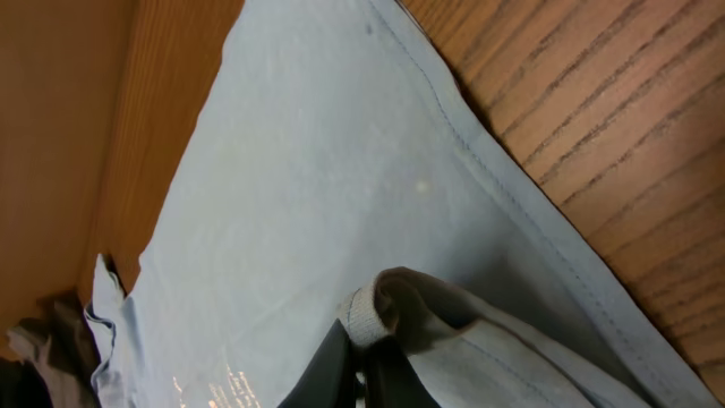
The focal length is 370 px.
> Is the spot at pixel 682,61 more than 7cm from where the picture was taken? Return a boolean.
true
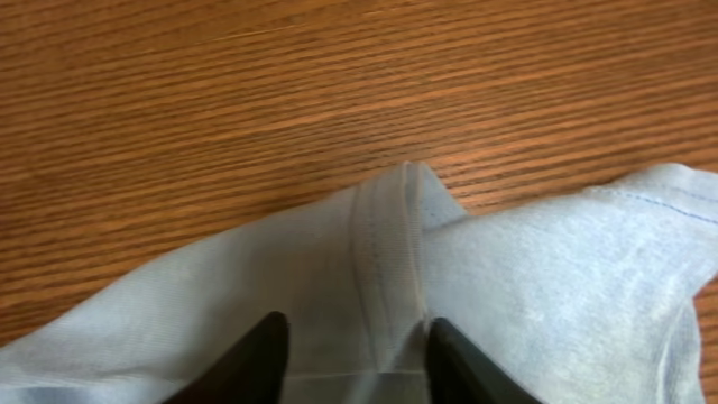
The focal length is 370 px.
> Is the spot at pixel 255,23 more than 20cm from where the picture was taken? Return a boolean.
false
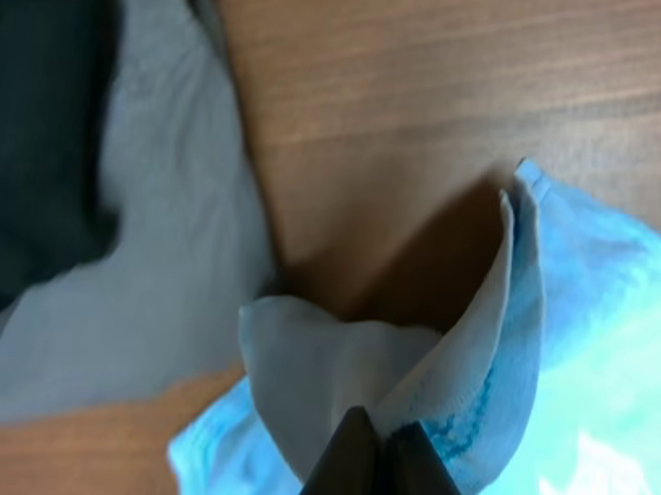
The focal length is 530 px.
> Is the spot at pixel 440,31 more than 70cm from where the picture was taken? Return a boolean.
false
